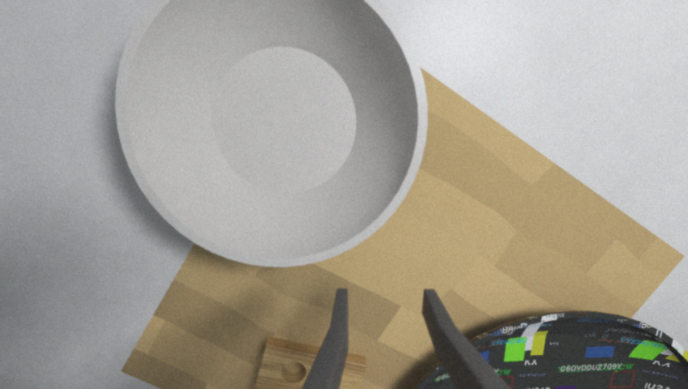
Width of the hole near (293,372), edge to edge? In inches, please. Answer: 0.7 inches
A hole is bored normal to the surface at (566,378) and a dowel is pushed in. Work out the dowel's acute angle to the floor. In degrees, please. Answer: 90 degrees
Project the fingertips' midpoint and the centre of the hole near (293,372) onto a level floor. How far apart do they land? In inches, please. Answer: 4.3 inches
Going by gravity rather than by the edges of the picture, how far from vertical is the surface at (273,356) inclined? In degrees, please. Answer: 90 degrees
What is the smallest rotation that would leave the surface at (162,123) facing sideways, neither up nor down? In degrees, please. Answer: 35 degrees
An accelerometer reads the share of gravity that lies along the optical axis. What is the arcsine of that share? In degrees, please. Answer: 76 degrees
